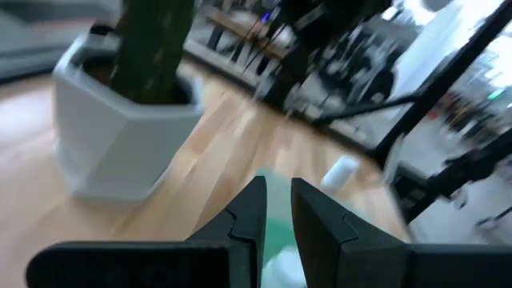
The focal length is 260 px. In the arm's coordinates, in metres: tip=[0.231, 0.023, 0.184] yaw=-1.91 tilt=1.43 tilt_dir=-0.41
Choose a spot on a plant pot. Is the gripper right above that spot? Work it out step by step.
Plant pot: pixel (123, 136)
Spot straight below the gripper: below the picture
Error right in the picture: about -0.103 m
Error up in the picture: about 0.116 m
Picture right, in the arm's axes = (cos(yaw), sin(yaw)) = (cos(-1.91), sin(-1.91)) = (-0.333, -0.943)
Picture up, in the arm's axes = (-sin(yaw), cos(yaw)) = (0.943, -0.333)
Move = error right * picture right + error up * picture up = -0.103 * (-0.333, -0.943) + 0.116 * (0.943, -0.333) = (0.144, 0.059) m
New position = tip + move = (0.231, 0.023) + (0.144, 0.059) = (0.375, 0.082) m
Length of the move = sqrt(0.144^2 + 0.059^2) = 0.156 m
Lined up (within 0.02 m)? 0.156 >= 0.02, so no
